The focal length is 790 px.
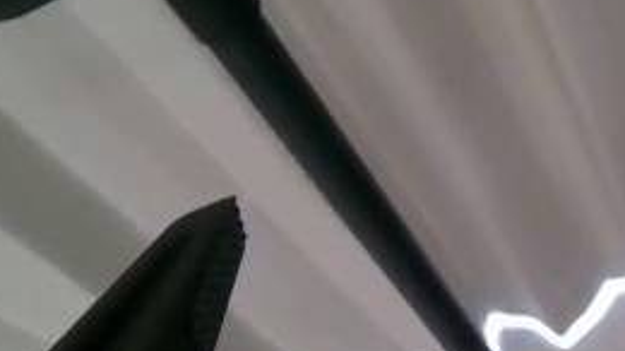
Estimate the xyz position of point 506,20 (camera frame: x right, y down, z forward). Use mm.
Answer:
(219, -177, 874)

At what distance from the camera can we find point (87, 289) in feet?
3.69

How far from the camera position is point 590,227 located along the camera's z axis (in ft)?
3.73

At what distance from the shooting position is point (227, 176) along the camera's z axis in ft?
3.32

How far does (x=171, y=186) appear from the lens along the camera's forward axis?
3.343ft

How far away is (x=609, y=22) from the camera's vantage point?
869mm

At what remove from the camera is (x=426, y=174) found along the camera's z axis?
1.04 metres

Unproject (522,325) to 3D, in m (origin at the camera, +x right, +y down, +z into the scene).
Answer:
(0.358, 0.257, 1.282)

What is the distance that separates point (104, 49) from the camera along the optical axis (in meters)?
0.88

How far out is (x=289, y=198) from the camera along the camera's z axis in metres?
1.04

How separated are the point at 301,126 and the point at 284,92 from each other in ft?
0.06

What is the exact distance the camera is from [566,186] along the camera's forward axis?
1.07m

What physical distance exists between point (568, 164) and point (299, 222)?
37.8cm

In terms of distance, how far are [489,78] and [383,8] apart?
0.16 m

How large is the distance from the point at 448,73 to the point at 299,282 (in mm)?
410

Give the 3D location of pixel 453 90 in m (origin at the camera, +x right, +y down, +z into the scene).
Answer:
(0.172, -0.104, 0.945)

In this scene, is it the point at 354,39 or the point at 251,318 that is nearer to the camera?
the point at 354,39

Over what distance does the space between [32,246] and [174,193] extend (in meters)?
0.19
